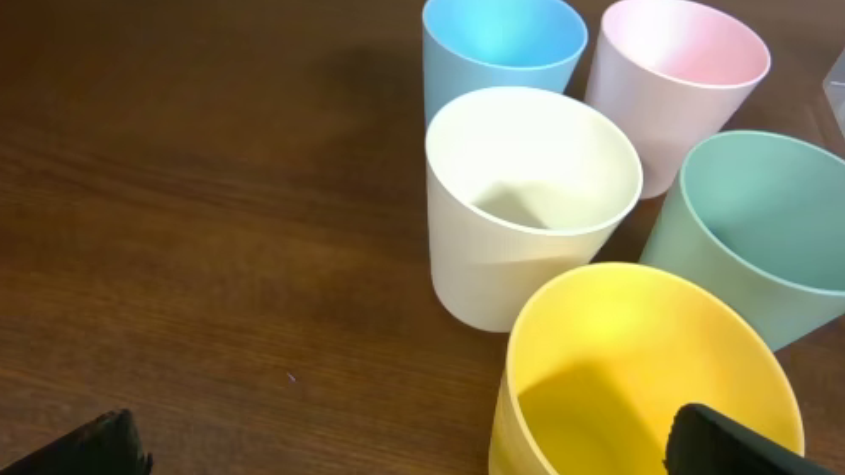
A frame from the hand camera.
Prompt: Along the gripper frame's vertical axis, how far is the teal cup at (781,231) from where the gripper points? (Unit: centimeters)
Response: down by 2.5 cm

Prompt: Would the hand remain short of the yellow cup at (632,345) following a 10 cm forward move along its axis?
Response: no

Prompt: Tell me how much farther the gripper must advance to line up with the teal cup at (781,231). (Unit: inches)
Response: around 5.5 in

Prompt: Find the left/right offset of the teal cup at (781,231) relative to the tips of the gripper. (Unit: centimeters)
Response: right by 15.6 cm

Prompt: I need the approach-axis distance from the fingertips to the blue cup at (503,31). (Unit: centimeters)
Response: around 23.4 cm

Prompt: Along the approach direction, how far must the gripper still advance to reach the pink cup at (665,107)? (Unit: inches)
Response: around 6.8 in

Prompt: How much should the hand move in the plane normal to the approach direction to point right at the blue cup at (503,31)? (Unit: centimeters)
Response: right by 4.7 cm, up by 4.5 cm

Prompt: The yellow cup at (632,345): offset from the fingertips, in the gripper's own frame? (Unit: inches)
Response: right by 2.9 in, down by 1.6 in, forward by 3.1 in

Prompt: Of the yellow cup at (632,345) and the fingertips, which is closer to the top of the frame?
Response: the yellow cup at (632,345)

